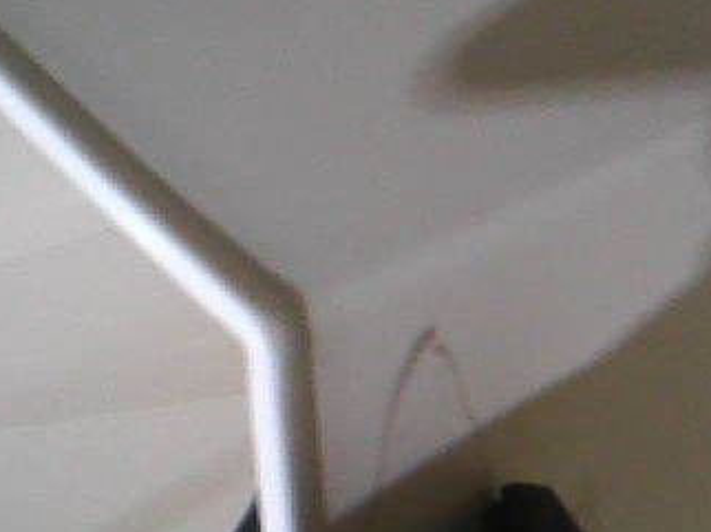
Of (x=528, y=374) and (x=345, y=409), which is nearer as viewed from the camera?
(x=345, y=409)

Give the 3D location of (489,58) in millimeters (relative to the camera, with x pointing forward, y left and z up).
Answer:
(129, -16, 24)

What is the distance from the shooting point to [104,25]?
0.110 metres

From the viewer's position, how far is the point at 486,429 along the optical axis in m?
0.111

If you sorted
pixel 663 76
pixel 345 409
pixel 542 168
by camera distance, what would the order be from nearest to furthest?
pixel 345 409
pixel 542 168
pixel 663 76

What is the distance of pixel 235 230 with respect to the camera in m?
0.092

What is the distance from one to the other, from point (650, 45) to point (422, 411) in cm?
7.0

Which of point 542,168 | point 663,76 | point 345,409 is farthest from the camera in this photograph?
point 663,76

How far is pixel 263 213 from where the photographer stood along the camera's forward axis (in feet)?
0.312

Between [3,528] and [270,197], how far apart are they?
0.281 meters

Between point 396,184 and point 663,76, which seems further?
point 663,76

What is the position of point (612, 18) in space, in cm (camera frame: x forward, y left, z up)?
(14.8, -3.5, 3.3)

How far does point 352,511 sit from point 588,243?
4.2cm

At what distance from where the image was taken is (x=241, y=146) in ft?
0.337

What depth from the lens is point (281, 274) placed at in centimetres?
8.8

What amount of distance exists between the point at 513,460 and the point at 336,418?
34mm

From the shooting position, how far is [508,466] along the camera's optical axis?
4.62 inches

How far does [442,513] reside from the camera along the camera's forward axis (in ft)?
0.340

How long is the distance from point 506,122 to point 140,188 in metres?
0.045

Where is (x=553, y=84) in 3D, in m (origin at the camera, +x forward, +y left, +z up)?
(0.130, -0.024, 0.021)

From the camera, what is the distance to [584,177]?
115 millimetres

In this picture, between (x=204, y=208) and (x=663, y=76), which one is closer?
(x=204, y=208)
